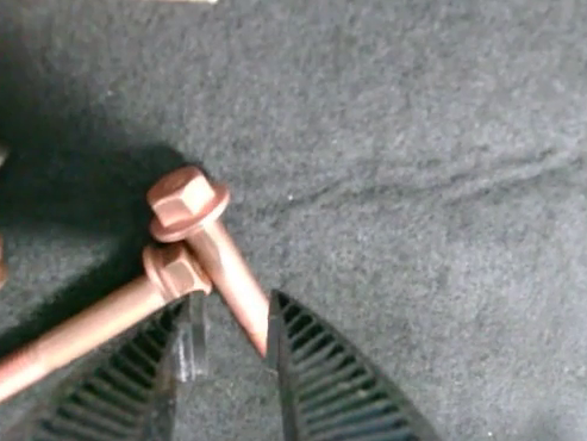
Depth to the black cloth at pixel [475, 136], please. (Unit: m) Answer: 0.164 meters
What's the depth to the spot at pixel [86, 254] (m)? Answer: 0.147 meters
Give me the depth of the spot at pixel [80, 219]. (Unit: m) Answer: 0.143 meters
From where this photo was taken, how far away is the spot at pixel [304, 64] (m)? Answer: 0.144 meters
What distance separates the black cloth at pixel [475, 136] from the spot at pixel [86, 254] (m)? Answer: 0.117 meters
